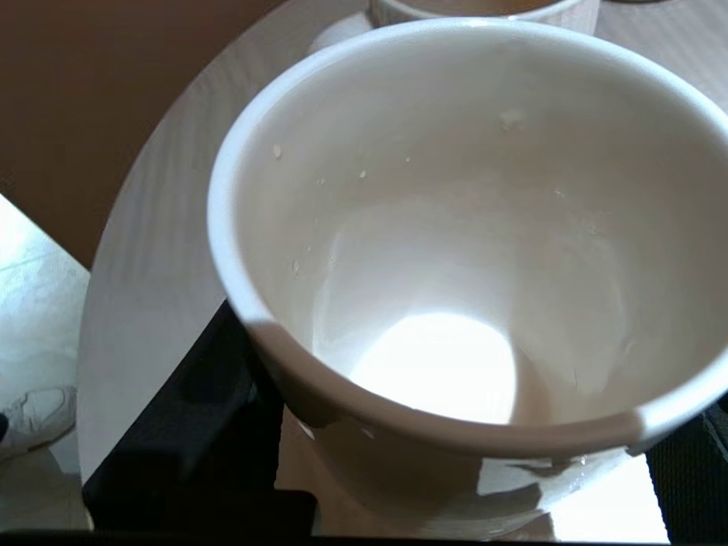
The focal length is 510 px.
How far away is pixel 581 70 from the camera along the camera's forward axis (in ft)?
0.312

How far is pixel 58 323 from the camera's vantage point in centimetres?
117.3

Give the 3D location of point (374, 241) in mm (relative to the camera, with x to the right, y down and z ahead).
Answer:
(3, -8, 132)

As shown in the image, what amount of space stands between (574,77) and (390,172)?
0.147 ft

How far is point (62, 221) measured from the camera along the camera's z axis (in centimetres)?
53.4

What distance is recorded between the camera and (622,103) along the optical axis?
93 millimetres

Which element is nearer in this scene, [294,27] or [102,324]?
[102,324]

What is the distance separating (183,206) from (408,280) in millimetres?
177

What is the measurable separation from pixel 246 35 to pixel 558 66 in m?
0.316

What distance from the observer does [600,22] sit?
31.6 centimetres

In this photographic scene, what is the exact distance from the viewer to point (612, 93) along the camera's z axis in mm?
94

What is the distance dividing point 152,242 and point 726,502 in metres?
0.261

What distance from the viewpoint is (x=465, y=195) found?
127 millimetres

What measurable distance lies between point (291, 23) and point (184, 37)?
0.383ft

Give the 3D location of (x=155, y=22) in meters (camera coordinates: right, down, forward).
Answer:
(-0.162, -0.196, 0.412)

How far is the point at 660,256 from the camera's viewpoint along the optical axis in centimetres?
9.6

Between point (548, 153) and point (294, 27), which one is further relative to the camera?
point (294, 27)

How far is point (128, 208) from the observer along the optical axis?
284 mm

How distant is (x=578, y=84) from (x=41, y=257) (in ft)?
4.755

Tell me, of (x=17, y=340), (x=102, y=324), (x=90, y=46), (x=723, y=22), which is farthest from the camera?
(x=17, y=340)

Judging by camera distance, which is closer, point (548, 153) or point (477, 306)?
point (548, 153)

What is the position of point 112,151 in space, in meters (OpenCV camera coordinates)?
(-0.232, -0.112, 0.489)

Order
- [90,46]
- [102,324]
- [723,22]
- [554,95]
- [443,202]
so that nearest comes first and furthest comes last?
[554,95] → [443,202] → [102,324] → [723,22] → [90,46]
